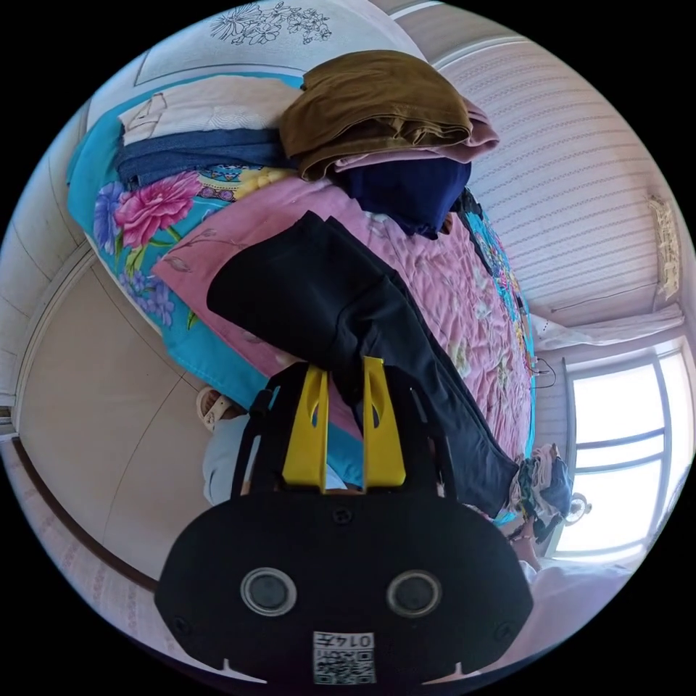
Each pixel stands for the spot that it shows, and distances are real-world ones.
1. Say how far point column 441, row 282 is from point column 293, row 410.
0.453 m.
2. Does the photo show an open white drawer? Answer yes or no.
No.
